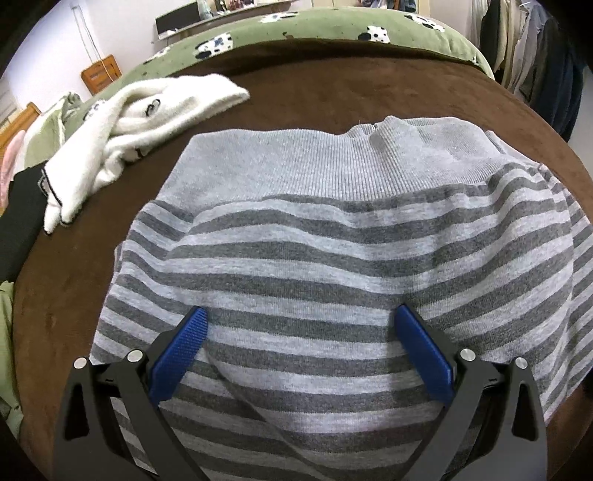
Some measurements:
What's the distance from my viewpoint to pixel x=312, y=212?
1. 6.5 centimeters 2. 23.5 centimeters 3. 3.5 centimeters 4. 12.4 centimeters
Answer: 4. 12.4 centimeters
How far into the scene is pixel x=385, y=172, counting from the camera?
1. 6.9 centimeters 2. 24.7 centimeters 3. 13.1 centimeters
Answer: 3. 13.1 centimeters
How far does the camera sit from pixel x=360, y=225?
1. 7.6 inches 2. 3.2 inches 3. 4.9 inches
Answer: 3. 4.9 inches
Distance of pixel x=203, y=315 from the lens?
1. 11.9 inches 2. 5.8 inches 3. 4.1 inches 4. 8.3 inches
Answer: 3. 4.1 inches
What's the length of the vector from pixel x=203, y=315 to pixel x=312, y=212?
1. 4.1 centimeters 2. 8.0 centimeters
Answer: 2. 8.0 centimeters
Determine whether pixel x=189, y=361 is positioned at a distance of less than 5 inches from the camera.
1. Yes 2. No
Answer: 1. Yes
